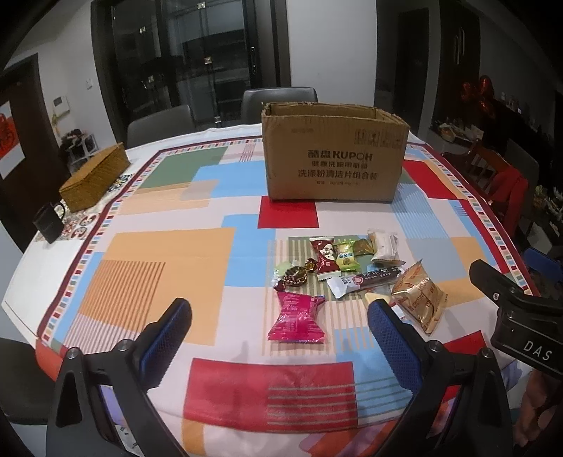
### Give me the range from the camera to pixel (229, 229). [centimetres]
34.0 cm.

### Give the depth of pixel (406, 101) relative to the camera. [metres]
2.266 m.

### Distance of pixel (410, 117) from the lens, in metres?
2.279 m.

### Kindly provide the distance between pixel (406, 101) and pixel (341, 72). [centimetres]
209.0 cm.

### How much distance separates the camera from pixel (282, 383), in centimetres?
18.0 cm.

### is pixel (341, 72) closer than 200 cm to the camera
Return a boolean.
True

